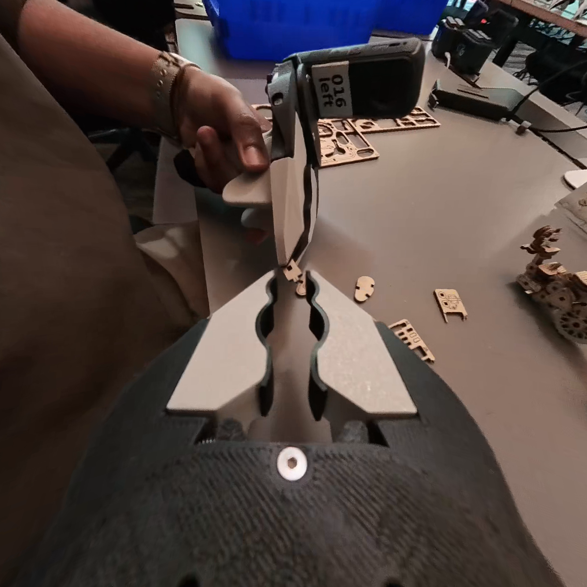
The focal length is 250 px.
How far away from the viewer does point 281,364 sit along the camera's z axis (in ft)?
0.578

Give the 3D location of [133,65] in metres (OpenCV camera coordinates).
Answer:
(-0.137, -0.195, 0.211)

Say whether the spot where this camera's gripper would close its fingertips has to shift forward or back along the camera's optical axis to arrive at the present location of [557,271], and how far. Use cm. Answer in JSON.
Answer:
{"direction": "forward", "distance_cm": 6.7}

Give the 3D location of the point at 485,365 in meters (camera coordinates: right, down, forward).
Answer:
(0.152, 0.057, 0.196)

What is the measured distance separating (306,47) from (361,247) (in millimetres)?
457

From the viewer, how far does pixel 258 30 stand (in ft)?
1.355

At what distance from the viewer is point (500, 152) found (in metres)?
0.386

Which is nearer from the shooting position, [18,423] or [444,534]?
[444,534]

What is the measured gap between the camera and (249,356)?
0.079 m

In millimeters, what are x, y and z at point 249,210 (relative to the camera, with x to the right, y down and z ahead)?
(-37, -69, 203)

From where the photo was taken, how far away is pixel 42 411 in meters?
0.123

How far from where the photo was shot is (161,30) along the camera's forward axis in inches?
30.81

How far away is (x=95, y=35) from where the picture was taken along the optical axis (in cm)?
21.1

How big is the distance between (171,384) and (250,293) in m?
0.049

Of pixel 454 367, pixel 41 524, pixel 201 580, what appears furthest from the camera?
pixel 454 367

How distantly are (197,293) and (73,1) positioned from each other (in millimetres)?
1450

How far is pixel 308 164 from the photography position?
0.652 feet

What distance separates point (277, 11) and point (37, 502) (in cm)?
62.7

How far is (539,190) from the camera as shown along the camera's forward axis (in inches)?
13.49

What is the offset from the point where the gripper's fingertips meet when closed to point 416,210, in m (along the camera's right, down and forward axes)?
(0.142, -0.081, 0.133)

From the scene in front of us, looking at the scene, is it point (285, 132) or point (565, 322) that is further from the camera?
point (565, 322)

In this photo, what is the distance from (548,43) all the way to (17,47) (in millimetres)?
2306

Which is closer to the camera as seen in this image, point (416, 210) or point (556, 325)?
point (556, 325)

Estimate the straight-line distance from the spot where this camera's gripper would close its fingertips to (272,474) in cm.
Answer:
11.6

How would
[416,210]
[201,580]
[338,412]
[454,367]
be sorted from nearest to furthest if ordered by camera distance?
[201,580] < [338,412] < [454,367] < [416,210]

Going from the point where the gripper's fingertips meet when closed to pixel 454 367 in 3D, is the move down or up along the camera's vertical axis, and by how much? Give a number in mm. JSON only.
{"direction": "down", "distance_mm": 72}

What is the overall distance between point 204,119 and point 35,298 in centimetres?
17.3
